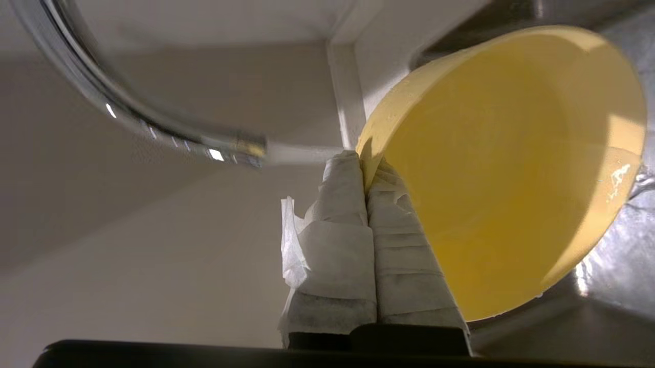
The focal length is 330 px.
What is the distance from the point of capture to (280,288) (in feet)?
1.899

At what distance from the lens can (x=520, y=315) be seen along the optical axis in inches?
18.45

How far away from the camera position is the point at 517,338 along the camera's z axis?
43.8cm

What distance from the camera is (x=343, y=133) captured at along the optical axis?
2.151 ft

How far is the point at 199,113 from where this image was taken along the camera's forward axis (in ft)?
1.834

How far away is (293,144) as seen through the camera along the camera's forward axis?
626mm

